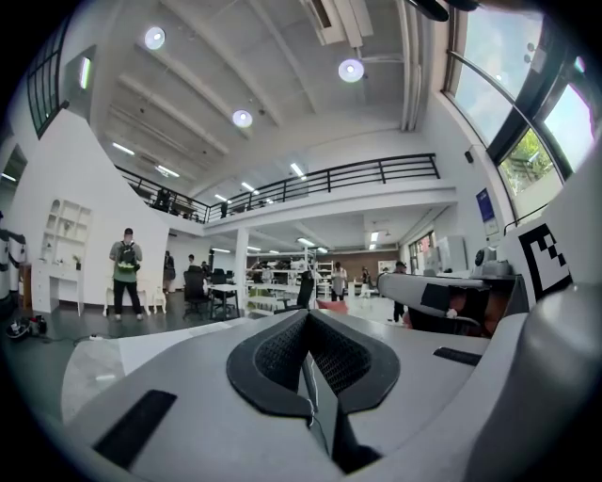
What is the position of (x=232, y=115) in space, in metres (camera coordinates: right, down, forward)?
(-2.647, -4.446, 3.776)

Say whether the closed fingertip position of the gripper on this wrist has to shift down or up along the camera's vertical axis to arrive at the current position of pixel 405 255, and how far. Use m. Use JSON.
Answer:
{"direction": "down", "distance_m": 0.701}

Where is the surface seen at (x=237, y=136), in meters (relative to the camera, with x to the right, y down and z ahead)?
(-2.849, -4.218, 4.759)

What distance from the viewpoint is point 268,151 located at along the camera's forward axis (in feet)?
15.310

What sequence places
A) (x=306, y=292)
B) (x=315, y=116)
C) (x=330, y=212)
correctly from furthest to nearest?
(x=315, y=116) > (x=330, y=212) > (x=306, y=292)

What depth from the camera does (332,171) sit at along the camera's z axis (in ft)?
11.555

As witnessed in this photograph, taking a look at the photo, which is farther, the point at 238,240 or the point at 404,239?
the point at 404,239

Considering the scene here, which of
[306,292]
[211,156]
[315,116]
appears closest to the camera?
[306,292]

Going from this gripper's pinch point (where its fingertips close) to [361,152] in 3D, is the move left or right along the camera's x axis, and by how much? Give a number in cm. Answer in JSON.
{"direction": "right", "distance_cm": 147.1}

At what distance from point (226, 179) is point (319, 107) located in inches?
184.93

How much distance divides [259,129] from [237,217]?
146.54 inches

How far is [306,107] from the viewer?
3.829 m

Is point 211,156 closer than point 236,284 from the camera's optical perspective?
No

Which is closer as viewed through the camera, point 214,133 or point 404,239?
point 214,133

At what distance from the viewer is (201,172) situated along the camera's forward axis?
20.438ft

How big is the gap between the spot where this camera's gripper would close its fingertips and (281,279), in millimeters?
9322

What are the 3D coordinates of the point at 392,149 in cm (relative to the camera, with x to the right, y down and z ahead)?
(224.0, -236.5, 302.1)

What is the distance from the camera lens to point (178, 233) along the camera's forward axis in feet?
15.242

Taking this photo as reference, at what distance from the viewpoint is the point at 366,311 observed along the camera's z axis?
175.09 inches

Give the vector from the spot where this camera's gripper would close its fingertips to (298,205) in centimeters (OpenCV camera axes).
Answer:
(-20.1, -84.8, 316.2)

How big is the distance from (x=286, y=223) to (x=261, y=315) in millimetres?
2605

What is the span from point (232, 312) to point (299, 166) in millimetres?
6474

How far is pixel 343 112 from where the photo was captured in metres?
3.644

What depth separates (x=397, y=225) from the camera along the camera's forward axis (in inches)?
174.31

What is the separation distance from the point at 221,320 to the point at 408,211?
211.50 inches

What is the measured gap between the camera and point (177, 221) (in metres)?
4.160

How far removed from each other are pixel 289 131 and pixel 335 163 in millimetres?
2423
